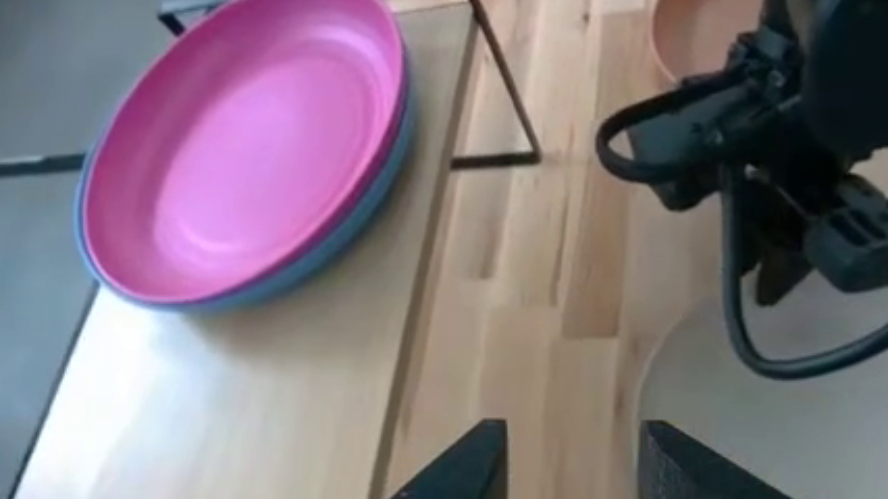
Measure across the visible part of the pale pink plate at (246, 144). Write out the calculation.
True span ≈ 19.4 cm
Edges: (108, 280), (384, 4)
Span in the image = √((384 - 108)² + (280 - 4)²) = 390 px
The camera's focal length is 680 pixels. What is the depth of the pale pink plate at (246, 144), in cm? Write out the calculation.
Depth = focal length × true span / span in the image = 680 × 19.4 / 390 = 33.8 cm
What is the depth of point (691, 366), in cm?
41.3
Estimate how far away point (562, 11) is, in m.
0.571
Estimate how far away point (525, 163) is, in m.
0.514
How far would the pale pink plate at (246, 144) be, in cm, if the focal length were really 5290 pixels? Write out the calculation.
Depth = focal length × true span / span in the image = 5290 × 19.4 / 390 = 263.1 cm
